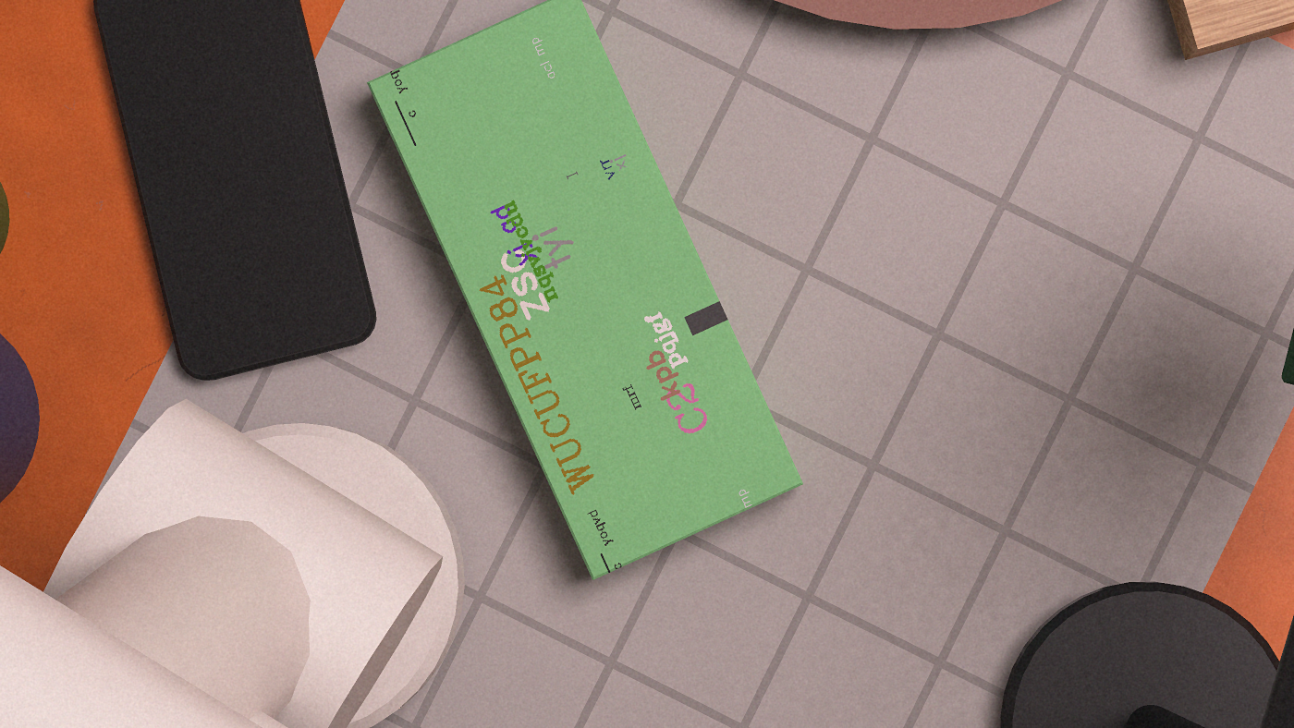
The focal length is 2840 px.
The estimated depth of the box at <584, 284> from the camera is 97.6cm.
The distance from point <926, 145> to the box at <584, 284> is 13.2cm.
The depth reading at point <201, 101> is 99.7cm.
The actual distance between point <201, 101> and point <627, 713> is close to 26.2cm.
